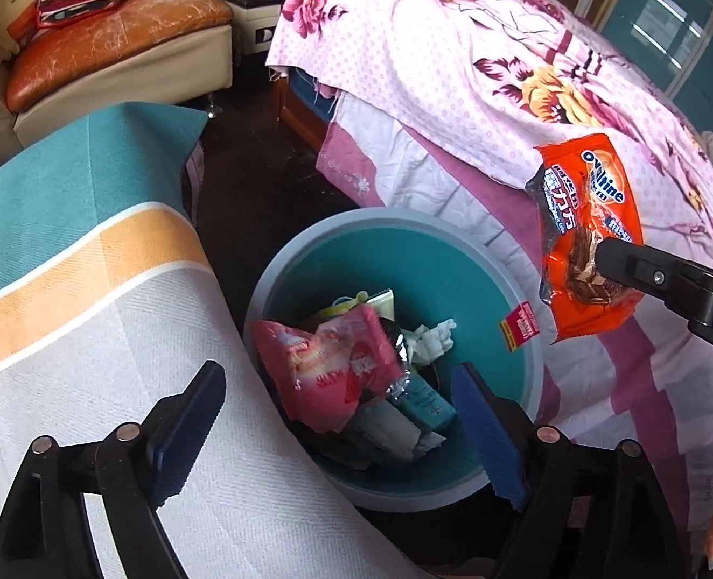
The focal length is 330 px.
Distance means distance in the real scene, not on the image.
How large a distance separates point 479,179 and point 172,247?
1.012 feet

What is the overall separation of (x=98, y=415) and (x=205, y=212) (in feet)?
2.536

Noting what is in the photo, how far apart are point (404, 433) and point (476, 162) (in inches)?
10.34

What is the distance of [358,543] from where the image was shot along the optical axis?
0.122 metres

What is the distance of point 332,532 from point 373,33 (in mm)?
454

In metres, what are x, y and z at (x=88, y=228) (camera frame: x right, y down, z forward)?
(-0.167, -0.037, 0.154)

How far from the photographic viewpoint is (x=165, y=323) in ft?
0.470

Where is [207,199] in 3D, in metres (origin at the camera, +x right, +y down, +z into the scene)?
(-0.402, -0.243, 0.807)

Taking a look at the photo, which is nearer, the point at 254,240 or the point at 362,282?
the point at 362,282

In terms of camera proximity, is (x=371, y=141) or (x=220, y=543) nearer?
(x=220, y=543)

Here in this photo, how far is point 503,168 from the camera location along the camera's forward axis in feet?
0.931

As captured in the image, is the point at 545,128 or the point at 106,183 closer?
the point at 106,183

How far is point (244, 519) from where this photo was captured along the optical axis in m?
0.114

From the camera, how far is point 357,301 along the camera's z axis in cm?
31.3

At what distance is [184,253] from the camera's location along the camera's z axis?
0.558ft

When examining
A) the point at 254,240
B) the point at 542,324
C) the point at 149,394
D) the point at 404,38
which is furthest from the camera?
the point at 254,240

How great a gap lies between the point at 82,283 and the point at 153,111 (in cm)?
21.7

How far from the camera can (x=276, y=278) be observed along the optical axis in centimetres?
22.7

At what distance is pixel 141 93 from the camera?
60.6 centimetres

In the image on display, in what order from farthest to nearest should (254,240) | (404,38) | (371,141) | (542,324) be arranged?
(254,240)
(371,141)
(542,324)
(404,38)

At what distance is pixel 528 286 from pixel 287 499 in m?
0.332

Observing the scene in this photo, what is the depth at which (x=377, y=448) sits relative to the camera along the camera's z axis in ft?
0.789

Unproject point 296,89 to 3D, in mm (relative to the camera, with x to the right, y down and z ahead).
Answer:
(-106, -372, 529)
